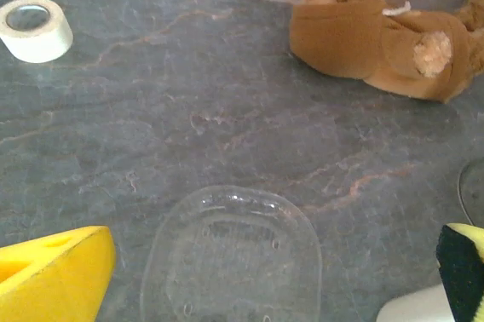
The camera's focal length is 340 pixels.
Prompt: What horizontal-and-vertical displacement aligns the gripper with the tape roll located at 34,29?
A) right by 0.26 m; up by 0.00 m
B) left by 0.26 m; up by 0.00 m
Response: B)

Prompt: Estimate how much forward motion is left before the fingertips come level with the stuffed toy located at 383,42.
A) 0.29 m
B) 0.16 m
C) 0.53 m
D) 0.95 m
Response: A)

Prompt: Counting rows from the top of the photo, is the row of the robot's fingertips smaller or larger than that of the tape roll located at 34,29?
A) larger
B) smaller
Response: A)

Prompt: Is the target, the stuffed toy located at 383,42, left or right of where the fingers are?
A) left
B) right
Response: B)

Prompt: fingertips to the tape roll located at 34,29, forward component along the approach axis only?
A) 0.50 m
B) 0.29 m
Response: B)

